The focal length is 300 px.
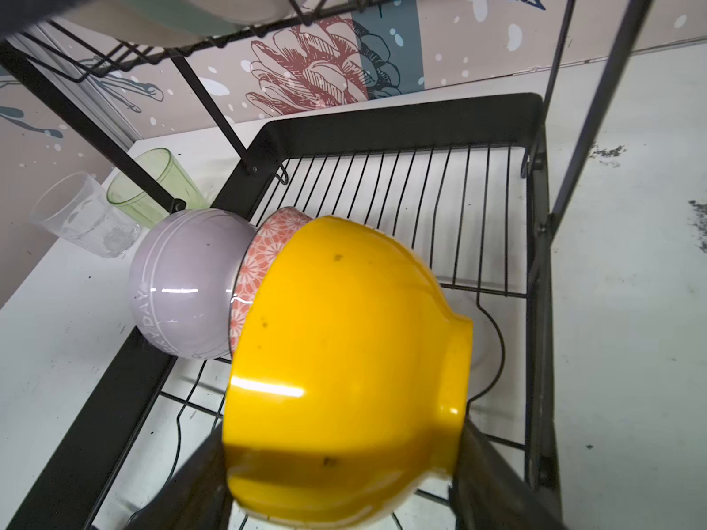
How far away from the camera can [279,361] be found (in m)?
0.073

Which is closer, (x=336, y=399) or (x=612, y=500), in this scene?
(x=336, y=399)

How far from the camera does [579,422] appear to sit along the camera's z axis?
0.187 meters

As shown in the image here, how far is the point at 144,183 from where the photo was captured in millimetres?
219

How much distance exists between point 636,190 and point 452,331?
27.4cm

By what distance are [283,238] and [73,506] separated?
23.5cm

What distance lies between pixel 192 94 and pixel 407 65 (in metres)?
0.395

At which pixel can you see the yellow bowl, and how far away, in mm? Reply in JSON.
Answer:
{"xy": [350, 345], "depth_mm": 75}

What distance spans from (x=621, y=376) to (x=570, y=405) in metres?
0.037

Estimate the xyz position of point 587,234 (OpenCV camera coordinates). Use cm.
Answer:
(18.9, -2.3, 24.5)

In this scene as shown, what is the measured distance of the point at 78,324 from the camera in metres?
0.368

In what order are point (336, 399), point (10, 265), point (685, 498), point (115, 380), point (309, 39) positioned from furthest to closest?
1. point (10, 265)
2. point (309, 39)
3. point (115, 380)
4. point (685, 498)
5. point (336, 399)

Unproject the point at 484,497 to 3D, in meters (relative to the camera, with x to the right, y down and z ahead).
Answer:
(0.031, 0.052, 0.072)

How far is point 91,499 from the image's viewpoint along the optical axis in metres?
0.215

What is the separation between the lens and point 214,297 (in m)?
0.191

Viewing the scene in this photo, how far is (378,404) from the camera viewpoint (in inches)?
2.91

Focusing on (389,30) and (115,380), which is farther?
(389,30)

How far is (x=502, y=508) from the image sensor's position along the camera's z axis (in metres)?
0.065
